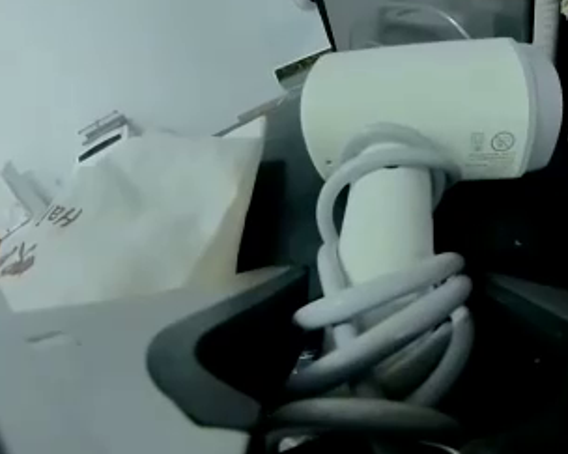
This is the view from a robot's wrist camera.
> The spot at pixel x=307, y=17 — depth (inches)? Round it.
That's 60 inches.
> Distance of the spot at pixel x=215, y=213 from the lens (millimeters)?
I'd estimate 153 millimeters.
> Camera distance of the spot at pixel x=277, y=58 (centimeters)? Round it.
170 centimeters.
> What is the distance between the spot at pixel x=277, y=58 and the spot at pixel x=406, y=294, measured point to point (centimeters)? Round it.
About 197 centimeters apart.
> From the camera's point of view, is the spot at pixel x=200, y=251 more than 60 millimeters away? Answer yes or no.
Yes
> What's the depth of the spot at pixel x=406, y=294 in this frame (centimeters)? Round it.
Depth: 7 centimeters.
